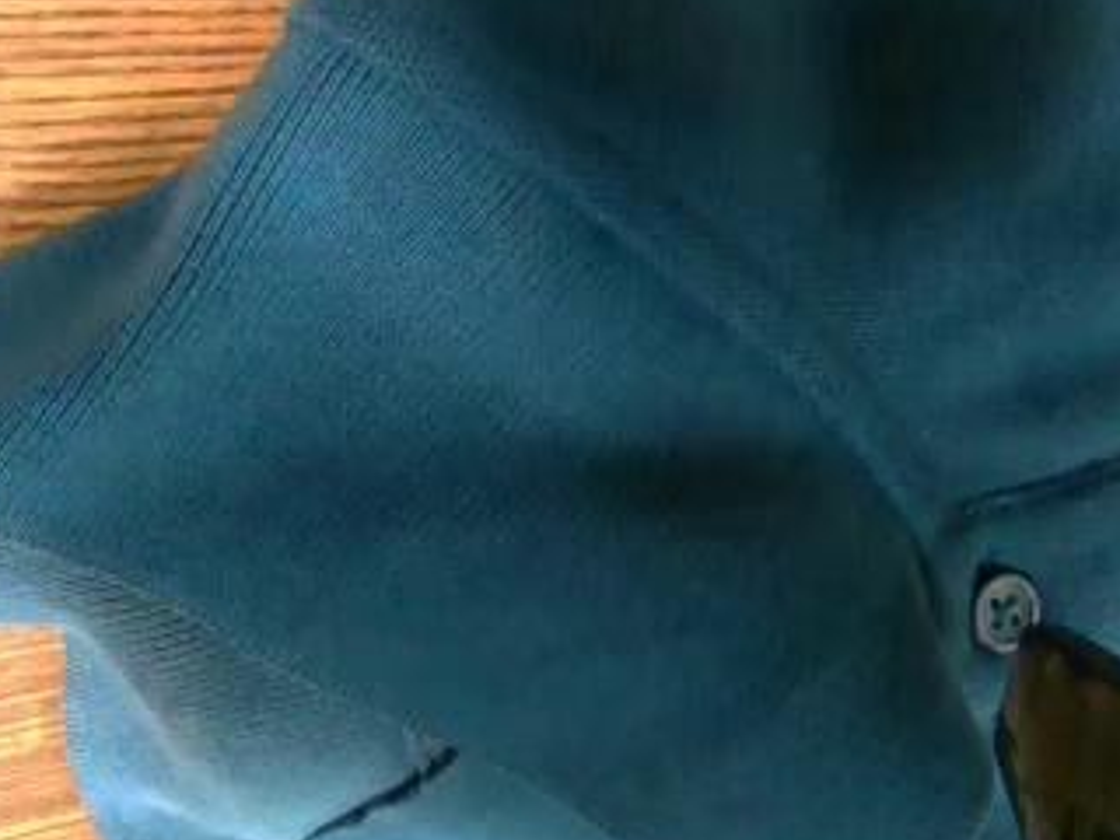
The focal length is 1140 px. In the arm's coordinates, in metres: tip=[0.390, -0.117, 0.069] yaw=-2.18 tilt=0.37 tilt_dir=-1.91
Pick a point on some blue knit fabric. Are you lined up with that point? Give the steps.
Blue knit fabric: pixel (883, 183)
Going straight down, the gripper lands at: (330, 459)
Offset right in the image ≈ 0.066 m
Offset up in the image ≈ 0.029 m
Image right, in the arm's axes = (cos(yaw), sin(yaw)) = (cos(-2.18), sin(-2.18)) = (-0.572, -0.820)
Image up, in the arm's axes = (-sin(yaw), cos(yaw)) = (0.820, -0.572)
Move = offset right * image right + offset up * image up = 0.066 * (-0.572, -0.820) + 0.029 * (0.820, -0.572) = (-0.014, -0.071) m
Target = tip + move = (0.390, -0.117) + (-0.014, -0.071) = (0.376, -0.188) m
Length of the move = sqrt((-0.014)^2 + (-0.071)^2) = 0.072 m
Lined up (within 0.02 m)? 0.072 >= 0.02, so no
